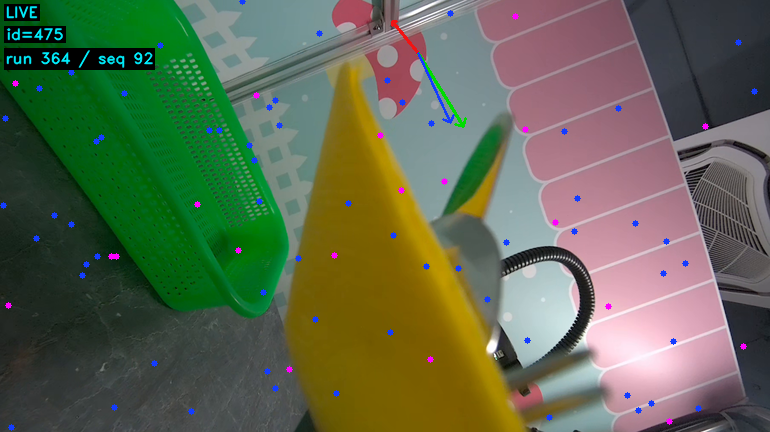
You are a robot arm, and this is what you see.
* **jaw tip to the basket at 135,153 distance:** 27.3 cm
